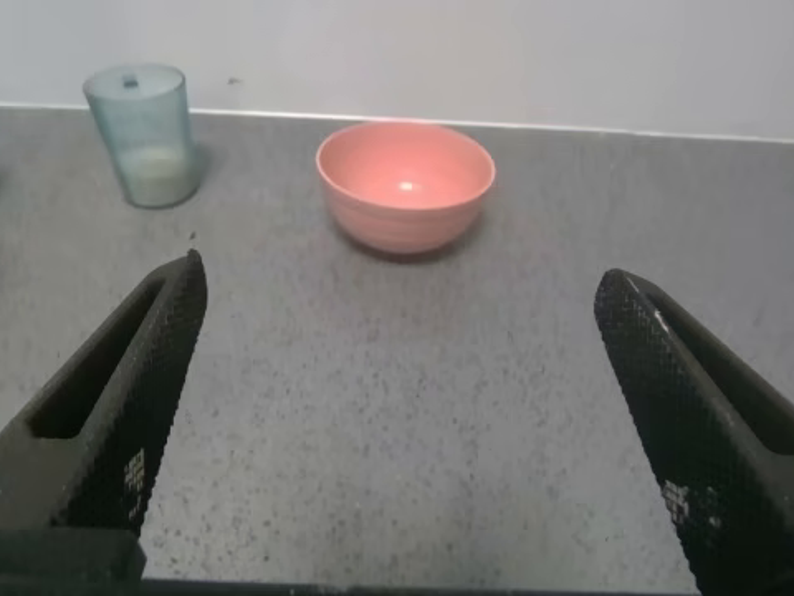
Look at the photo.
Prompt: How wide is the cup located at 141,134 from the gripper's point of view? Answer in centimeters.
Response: It measures about 7 centimeters.

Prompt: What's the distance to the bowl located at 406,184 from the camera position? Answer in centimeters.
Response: About 51 centimeters from the camera.

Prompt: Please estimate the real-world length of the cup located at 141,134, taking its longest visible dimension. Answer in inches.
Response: Approximately 5 inches.

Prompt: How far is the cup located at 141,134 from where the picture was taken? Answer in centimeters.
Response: 45 centimeters.

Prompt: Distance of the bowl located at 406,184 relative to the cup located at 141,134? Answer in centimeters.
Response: I'd say 24 centimeters.

